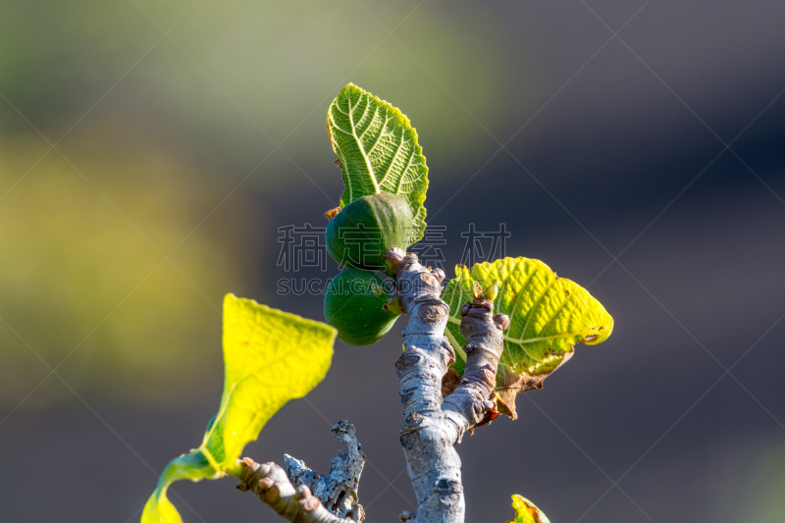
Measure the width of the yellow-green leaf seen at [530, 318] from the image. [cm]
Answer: 4.8 centimeters
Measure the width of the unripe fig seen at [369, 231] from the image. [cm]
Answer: 2.3 centimeters
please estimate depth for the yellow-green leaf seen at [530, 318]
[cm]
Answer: 24.1 centimeters
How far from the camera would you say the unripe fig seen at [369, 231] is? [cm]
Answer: 23.5 centimeters
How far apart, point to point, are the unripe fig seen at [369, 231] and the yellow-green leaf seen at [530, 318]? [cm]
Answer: 5.7 centimeters
